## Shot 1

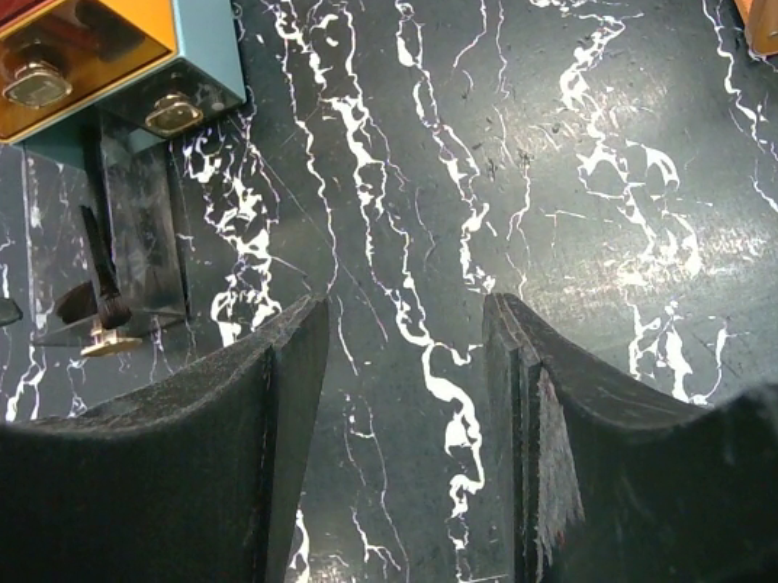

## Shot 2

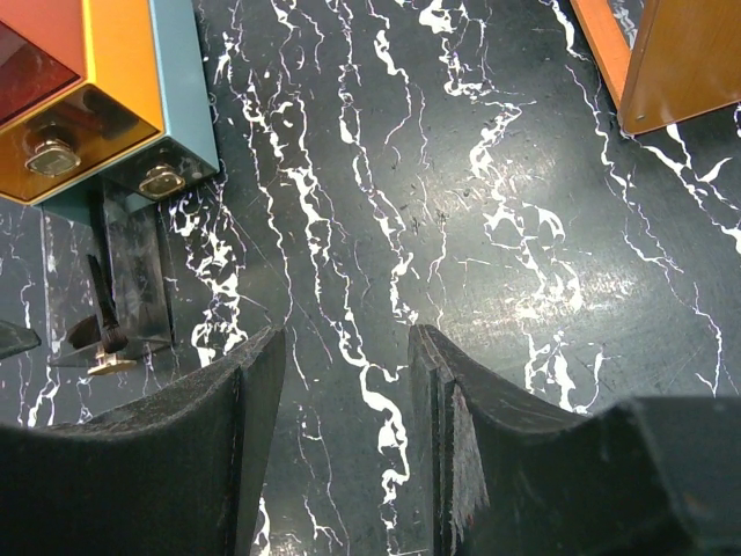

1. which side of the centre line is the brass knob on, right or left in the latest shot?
Left.
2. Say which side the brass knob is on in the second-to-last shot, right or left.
Left.
